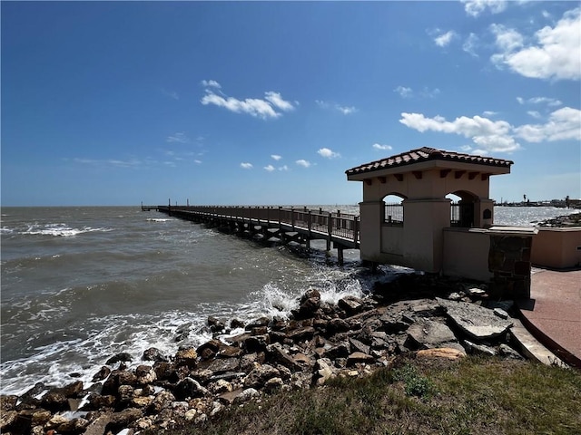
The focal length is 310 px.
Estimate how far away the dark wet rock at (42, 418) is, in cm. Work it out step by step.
Edges: (31, 415), (52, 415)
Actual size ≈ 33.3 cm
Size in the image = 52 - 31 = 21 px
Distance from the camera = focal length · actual size / size in the image = 310 · 33.3 / 21 = 491.6 cm
